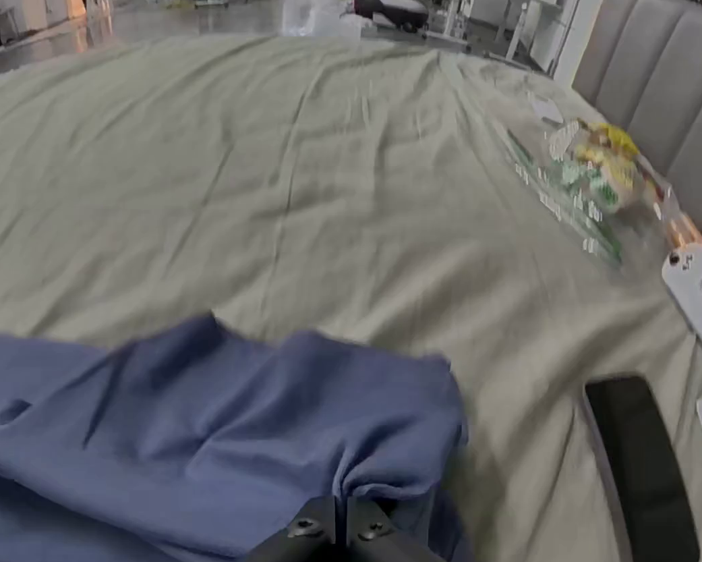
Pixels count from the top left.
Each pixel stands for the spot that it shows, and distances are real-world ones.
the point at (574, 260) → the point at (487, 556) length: 11 inches
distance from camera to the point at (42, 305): 9 inches
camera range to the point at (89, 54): 30 inches
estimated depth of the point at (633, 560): 6 inches
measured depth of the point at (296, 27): 123 inches
